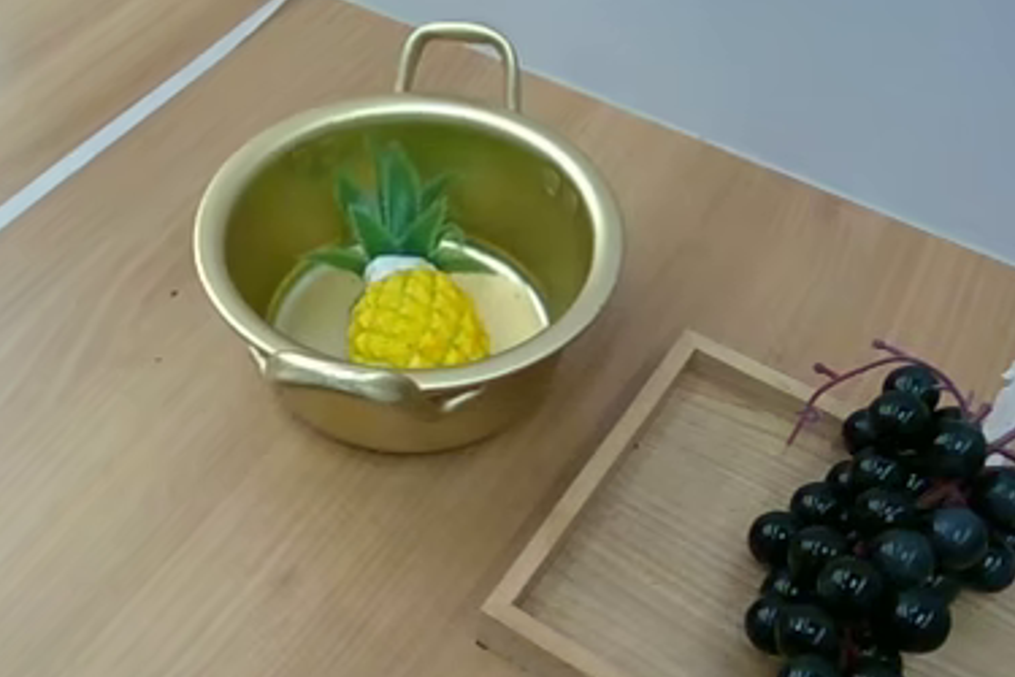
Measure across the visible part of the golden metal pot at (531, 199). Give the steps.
Physical size ≈ 15.8 cm
Opposite edges: (318, 110), (524, 412)
Size in pixels = √((524 - 318)² + (412 - 110)²) = 366 px
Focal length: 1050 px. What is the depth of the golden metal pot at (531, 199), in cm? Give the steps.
Distance = focal length × physical size / size in pixels = 1050 × 15.8 / 366 = 45.3 cm
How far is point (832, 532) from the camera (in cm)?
36.0
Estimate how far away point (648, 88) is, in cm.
54.6
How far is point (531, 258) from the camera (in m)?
0.47
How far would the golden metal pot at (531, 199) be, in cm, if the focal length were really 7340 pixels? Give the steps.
Distance = focal length × physical size / size in pixels = 7340 × 15.8 / 366 = 316.9 cm
